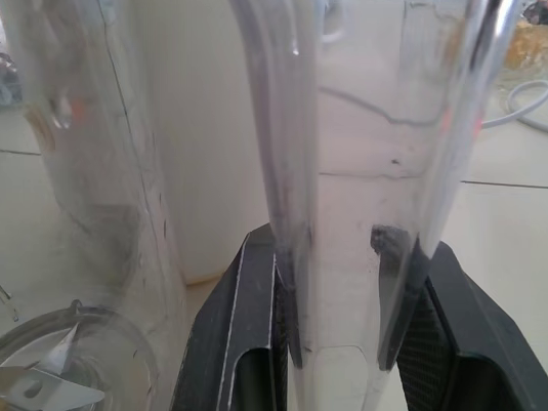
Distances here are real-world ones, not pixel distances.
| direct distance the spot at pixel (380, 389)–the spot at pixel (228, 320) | 4.6 centimetres. |
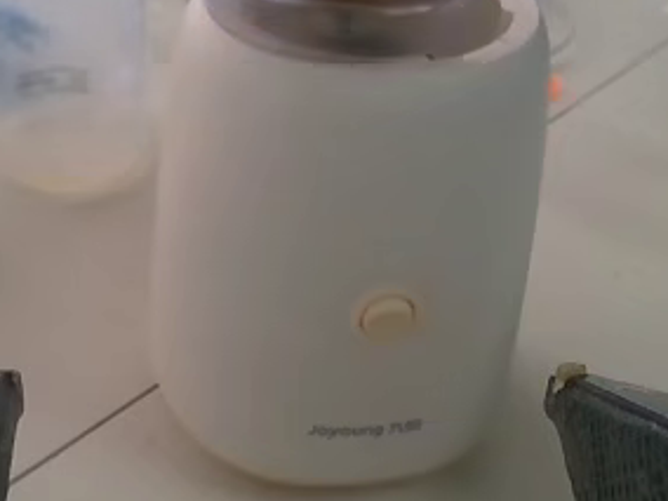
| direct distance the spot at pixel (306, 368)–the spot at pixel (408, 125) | 8.0 centimetres. |
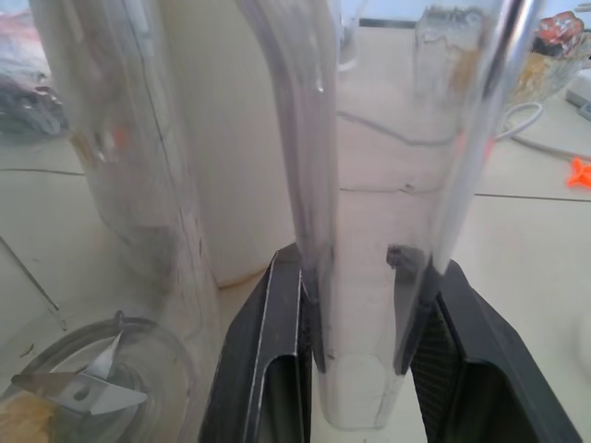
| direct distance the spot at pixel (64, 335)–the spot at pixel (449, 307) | 13.9 centimetres. |
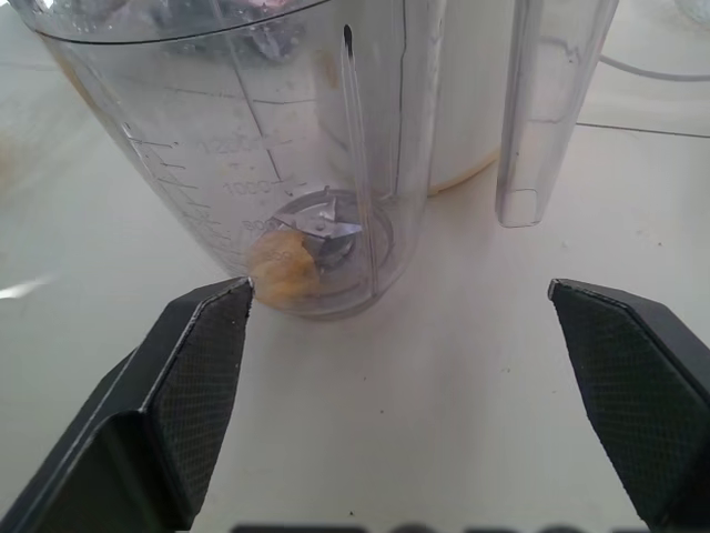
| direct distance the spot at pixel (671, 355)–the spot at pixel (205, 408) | 7.2 centimetres. |
